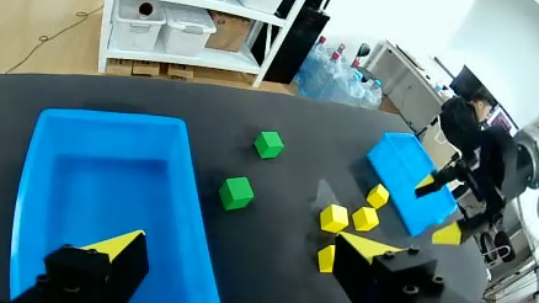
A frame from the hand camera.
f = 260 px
- Tell me how wide the green cube at (236, 193) is. Round it.
- 4 centimetres
- Report the depth value at the green cube at (236, 193). Round it.
- 31 centimetres
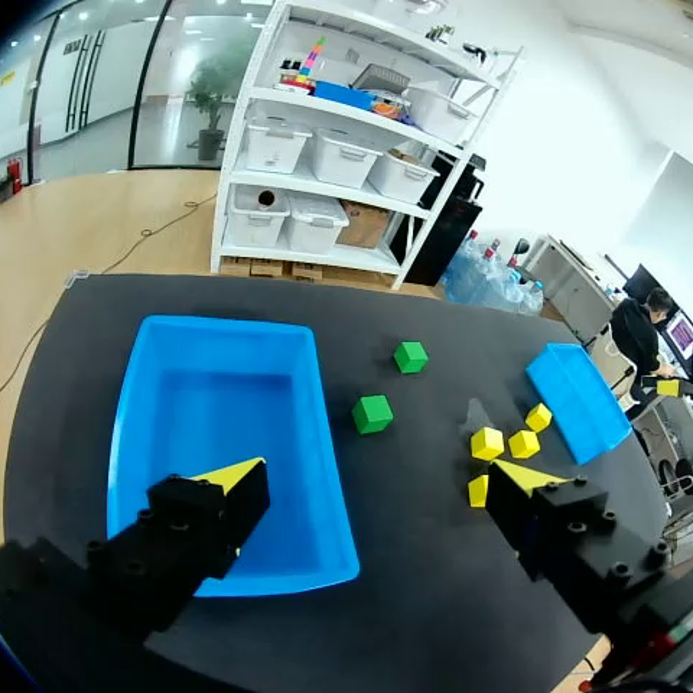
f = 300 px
- Report the depth value at the yellow cube at (488, 439). Round it.
- 35 centimetres
